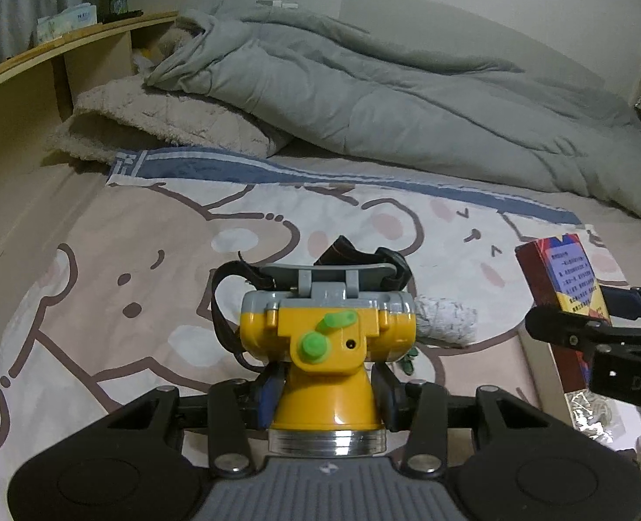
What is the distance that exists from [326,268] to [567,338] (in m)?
0.120

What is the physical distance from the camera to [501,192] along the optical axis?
620 millimetres

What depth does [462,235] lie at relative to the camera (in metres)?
0.466

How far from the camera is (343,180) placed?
567 mm

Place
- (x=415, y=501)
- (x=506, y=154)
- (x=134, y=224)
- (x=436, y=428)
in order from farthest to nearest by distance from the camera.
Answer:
1. (x=506, y=154)
2. (x=134, y=224)
3. (x=436, y=428)
4. (x=415, y=501)

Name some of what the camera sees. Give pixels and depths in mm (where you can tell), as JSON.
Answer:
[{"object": "bear-print sheet", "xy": [109, 287], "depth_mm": 337}, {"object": "yellow headlamp", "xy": [328, 344], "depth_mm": 109}, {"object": "black strap", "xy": [216, 302]}, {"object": "white rolled cloth", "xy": [444, 327], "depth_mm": 322}]

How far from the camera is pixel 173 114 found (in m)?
0.498

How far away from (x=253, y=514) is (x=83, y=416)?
290 mm

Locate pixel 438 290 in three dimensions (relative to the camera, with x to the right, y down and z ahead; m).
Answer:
(0.151, 0.036, 0.397)

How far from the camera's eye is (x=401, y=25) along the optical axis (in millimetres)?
869

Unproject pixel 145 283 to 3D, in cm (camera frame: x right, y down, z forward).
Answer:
(-21.2, 2.4, 35.5)

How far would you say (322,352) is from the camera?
106 millimetres

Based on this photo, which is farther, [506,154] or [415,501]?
[506,154]

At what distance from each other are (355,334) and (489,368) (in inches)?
11.27

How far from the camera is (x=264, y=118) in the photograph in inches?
23.09

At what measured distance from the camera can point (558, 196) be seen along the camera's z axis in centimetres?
66.0

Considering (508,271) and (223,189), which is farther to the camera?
(223,189)

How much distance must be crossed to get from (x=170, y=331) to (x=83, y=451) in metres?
0.287
